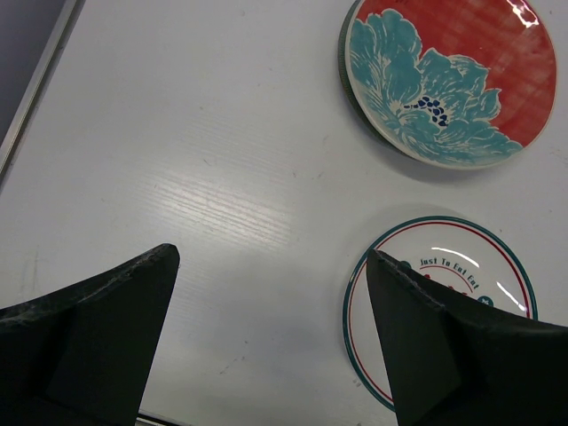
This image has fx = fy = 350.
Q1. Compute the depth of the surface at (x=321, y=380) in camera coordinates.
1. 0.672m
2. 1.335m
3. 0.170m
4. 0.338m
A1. 4. 0.338m

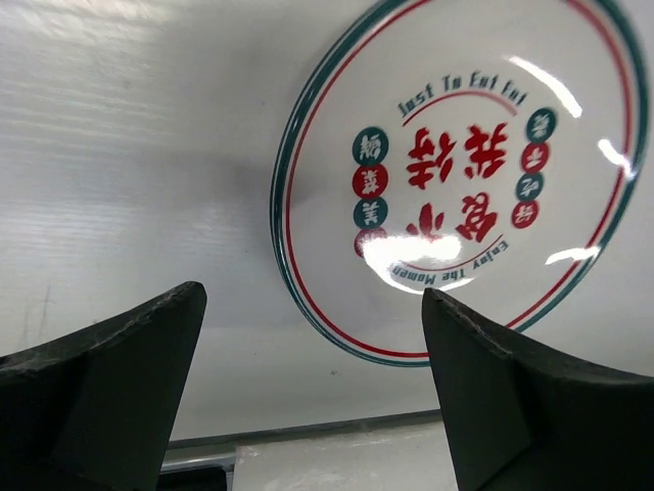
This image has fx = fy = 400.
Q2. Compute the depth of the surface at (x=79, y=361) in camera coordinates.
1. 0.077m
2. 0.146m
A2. 1. 0.077m

